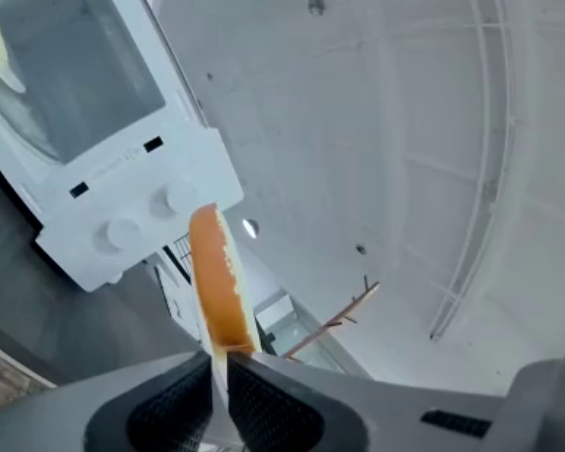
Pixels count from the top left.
Of the surface at (387, 163) and the surface at (395, 353), which one is farther from the camera?
a: the surface at (395, 353) b: the surface at (387, 163)
Answer: a
I'd like the distance from the camera to the surface at (253, 65).
a: 1.87 m b: 3.33 m
Answer: b
How far back from the lens is the surface at (16, 304)?
a: 0.06 m b: 0.09 m
Answer: b
I want to know how far the surface at (255, 60) is from the camera.
a: 1.78 m b: 3.25 m
Answer: b
Is the surface at (318, 60) more distant from the camera than 1.3 m?
a: No b: Yes
Answer: b
How far back from the lens is the surface at (28, 353)?
a: 0.08 m b: 0.02 m c: 0.04 m
Answer: a
Kindly provide the distance between the surface at (253, 65) and the surface at (387, 163).
a: 2.58 m b: 4.43 m c: 1.50 m d: 0.87 m
Answer: a
